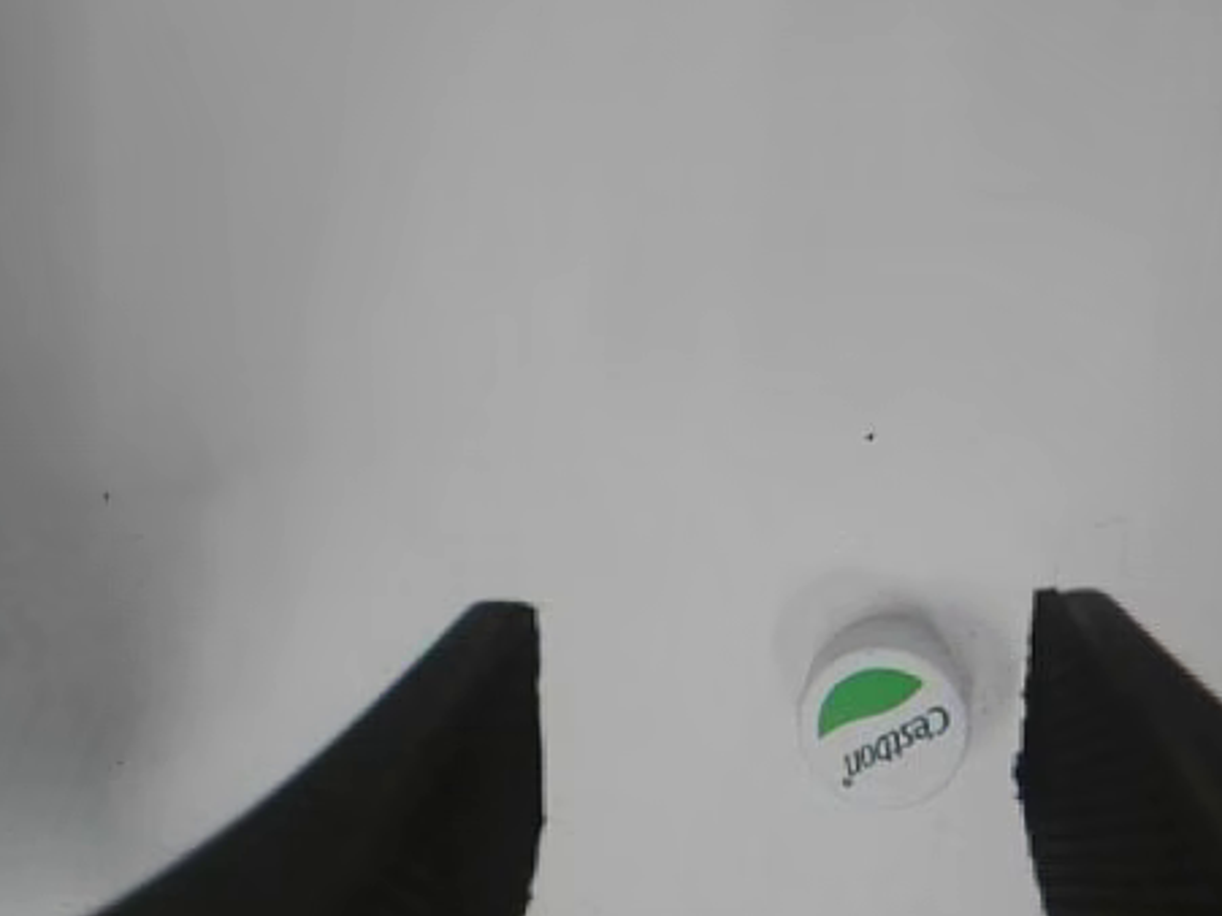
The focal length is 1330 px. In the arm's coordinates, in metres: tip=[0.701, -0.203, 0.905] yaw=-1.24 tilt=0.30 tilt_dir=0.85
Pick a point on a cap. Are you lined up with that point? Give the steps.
Cap: pixel (887, 722)
Spot straight below the gripper: (876, 443)
Error right in the picture ~ 0.003 m
Error up in the picture ~ -0.049 m
Picture right, in the arm's axes = (cos(yaw), sin(yaw)) = (cos(-1.24), sin(-1.24)) = (0.325, -0.946)
Picture up, in the arm's axes = (-sin(yaw), cos(yaw)) = (0.946, 0.325)
Move = error right * picture right + error up * picture up = 0.003 * (0.325, -0.946) + (-0.049) * (0.946, 0.325) = (-0.045, -0.019) m
Goal = tip + move = (0.701, -0.203) + (-0.045, -0.019) = (0.656, -0.222) m
Distance to move = sqrt((-0.045)**2 + (-0.019)**2) = 0.049 m
Lined up (within 0.02 m)? 0.049 >= 0.02, so no
